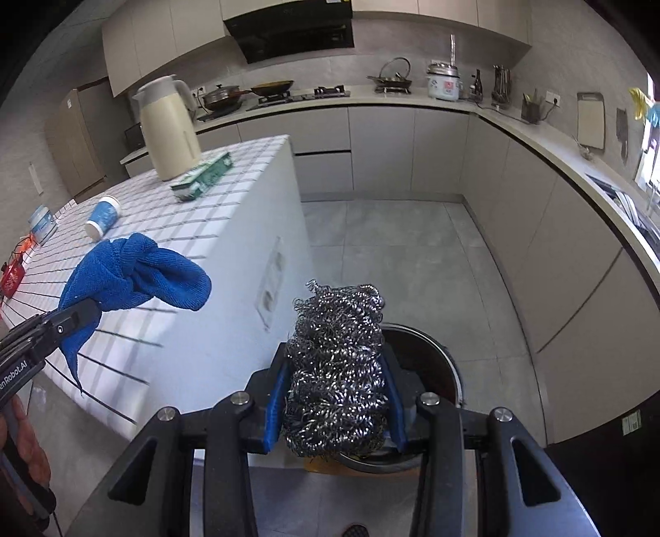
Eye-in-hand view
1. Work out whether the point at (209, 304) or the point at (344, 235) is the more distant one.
Farther: the point at (344, 235)
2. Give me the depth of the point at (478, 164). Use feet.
The depth is 4.3 ft.
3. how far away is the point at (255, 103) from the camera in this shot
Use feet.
Estimated at 5.0 ft.
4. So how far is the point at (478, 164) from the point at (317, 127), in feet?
I get 3.5 ft.
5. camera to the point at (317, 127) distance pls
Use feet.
The camera is 4.7 ft from the point at (317, 127).
